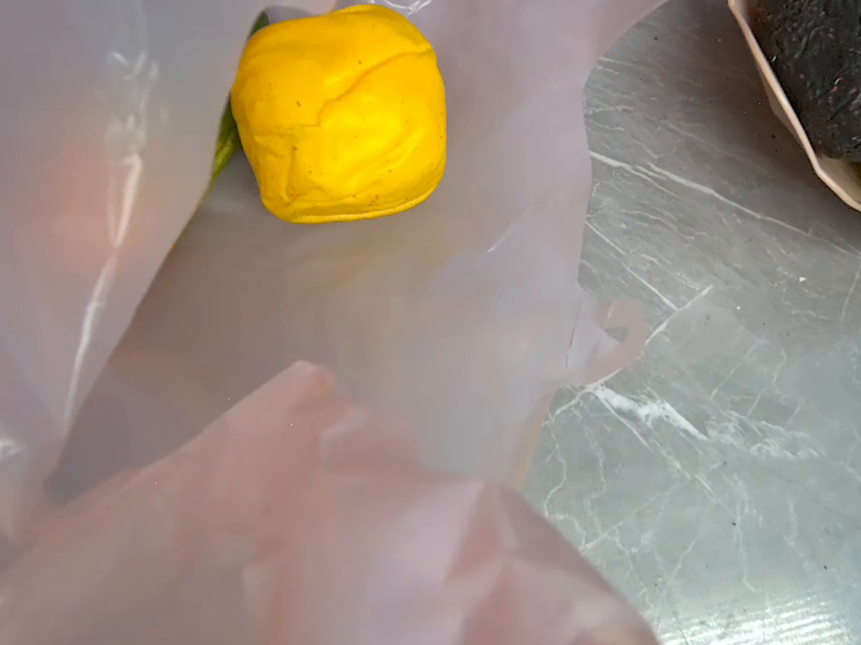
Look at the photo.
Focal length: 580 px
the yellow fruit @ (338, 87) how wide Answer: 72 millimeters, roughly.
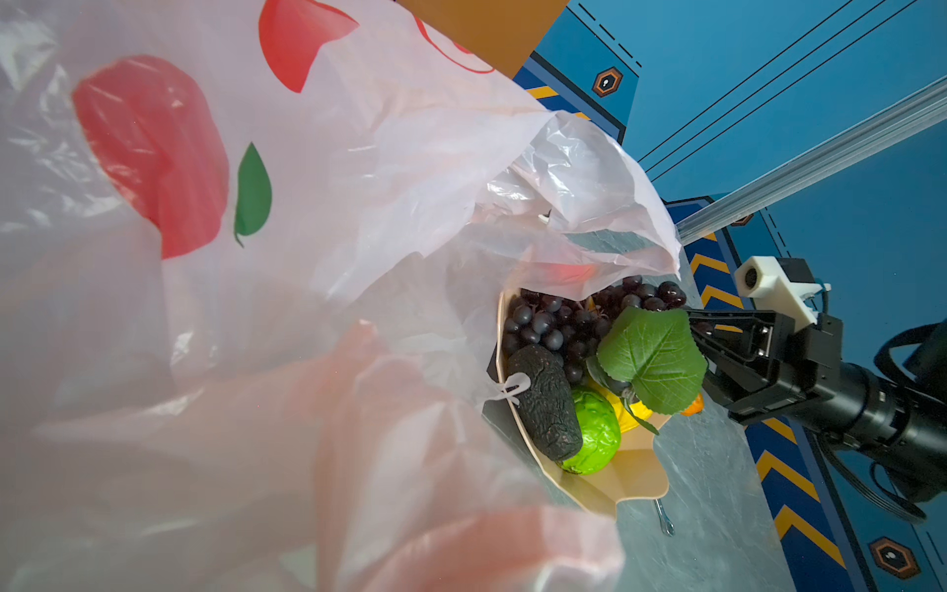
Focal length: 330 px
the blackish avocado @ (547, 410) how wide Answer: 46 millimeters, roughly.
